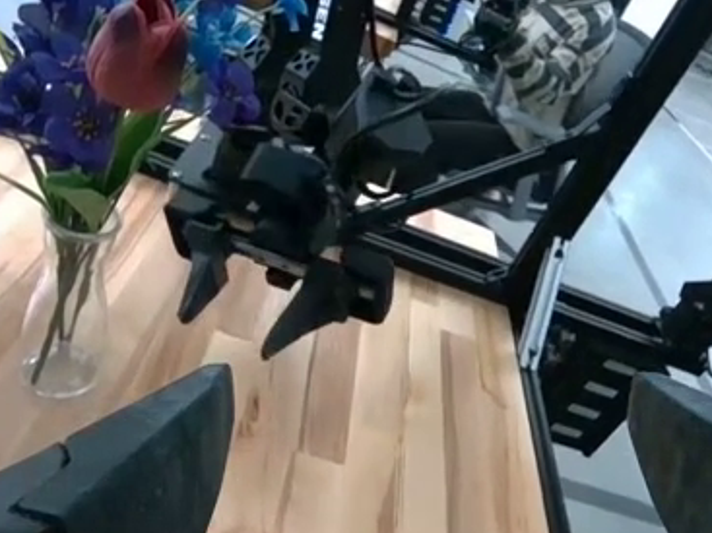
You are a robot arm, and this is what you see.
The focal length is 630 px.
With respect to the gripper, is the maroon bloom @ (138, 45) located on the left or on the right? Left.
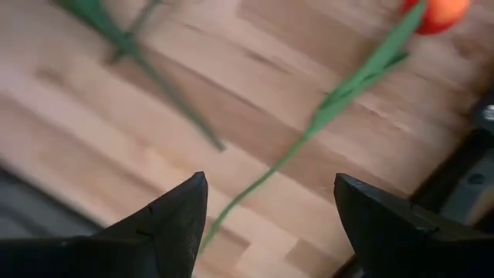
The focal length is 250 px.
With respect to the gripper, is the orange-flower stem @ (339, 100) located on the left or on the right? Right.
